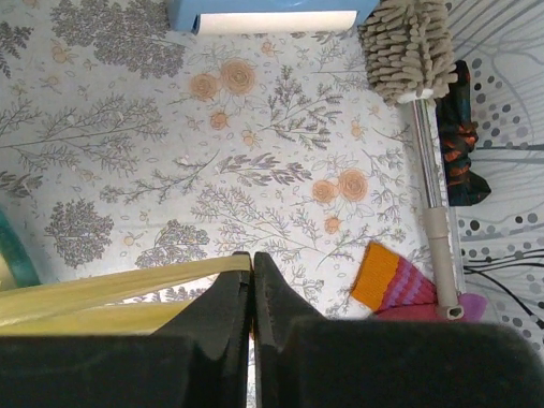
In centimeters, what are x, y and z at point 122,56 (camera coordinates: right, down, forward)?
(-14.9, -14.7, 40.8)

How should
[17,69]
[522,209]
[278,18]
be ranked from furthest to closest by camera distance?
1. [522,209]
2. [278,18]
3. [17,69]

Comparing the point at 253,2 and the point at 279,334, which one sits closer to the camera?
the point at 279,334

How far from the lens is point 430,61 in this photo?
469 millimetres

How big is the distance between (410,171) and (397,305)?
0.166 metres

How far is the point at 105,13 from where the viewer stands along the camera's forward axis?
1.330 feet

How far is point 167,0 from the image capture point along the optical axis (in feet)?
1.412

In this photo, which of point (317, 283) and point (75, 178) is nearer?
point (75, 178)

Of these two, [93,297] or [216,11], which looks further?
[216,11]

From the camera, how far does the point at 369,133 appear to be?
513 millimetres

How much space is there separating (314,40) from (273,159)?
0.515ft

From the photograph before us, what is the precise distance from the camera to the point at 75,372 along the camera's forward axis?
32 mm

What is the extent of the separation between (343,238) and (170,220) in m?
0.199

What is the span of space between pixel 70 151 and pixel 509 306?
1.819ft

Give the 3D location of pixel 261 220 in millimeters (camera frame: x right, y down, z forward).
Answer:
(-12, 18, 447)

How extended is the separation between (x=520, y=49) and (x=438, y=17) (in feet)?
0.399

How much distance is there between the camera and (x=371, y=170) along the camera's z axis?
0.509m

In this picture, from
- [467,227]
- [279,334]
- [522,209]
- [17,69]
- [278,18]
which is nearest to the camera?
[279,334]

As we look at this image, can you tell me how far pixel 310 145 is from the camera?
0.480m

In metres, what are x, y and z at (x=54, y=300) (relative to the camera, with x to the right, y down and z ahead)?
(-0.081, 0.036, 0.150)

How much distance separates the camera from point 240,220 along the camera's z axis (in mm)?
439

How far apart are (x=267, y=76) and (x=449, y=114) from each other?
251mm

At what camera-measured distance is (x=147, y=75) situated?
416 mm
